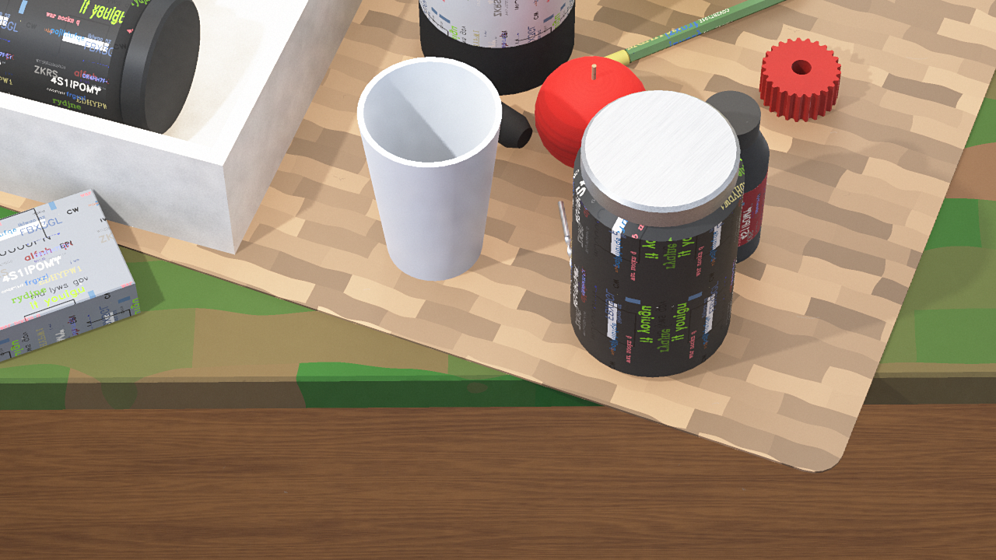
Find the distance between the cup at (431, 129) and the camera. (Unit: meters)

That's 1.43 m.

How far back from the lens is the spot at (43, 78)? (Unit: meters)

Depth: 1.45 m.

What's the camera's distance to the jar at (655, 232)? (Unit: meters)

It's 1.31 m away.

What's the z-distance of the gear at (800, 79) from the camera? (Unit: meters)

Roughly 1.50 m.

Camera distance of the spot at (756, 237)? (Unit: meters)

Roughly 1.45 m.

